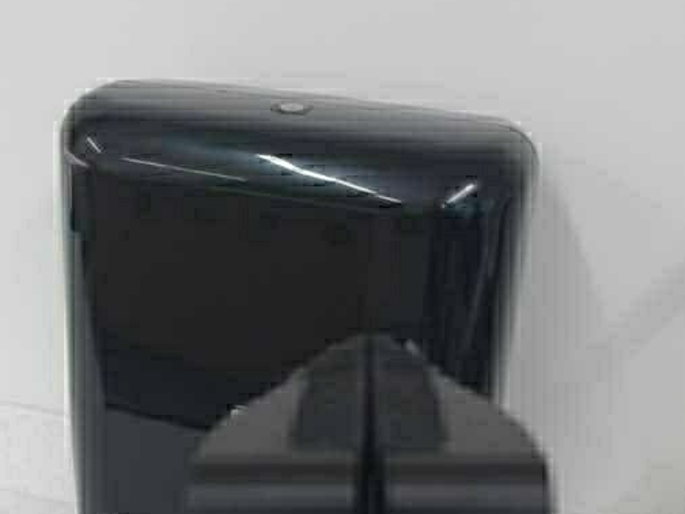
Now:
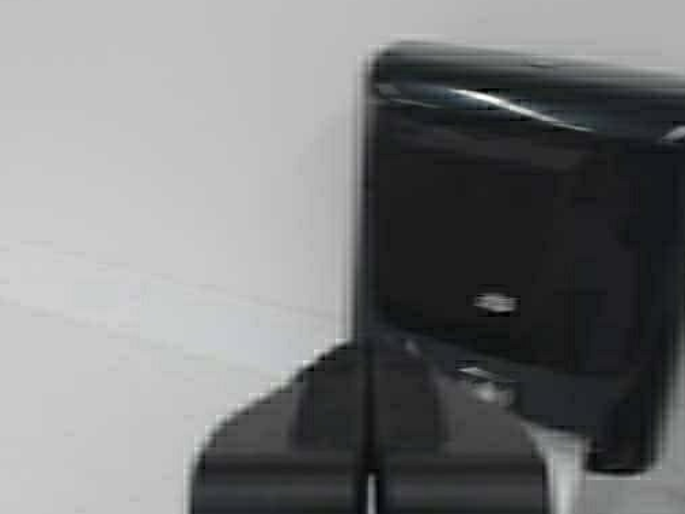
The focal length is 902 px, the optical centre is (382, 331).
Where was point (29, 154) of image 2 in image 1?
out of view
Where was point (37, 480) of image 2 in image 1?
out of view
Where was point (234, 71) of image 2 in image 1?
out of view
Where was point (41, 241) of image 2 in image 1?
out of view
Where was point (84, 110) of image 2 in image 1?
out of view
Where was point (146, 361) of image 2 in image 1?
out of view
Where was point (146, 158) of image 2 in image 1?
out of view
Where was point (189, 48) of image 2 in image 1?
out of view
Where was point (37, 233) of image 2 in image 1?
out of view
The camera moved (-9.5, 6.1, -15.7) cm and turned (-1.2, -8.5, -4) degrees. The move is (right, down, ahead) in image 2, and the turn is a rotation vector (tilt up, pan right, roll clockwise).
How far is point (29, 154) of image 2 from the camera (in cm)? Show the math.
In image 1: out of view, so can't triangulate
Depth ≈ 106.9 cm
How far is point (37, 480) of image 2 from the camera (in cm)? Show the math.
In image 1: out of view, so can't triangulate
Depth ≈ 85.5 cm
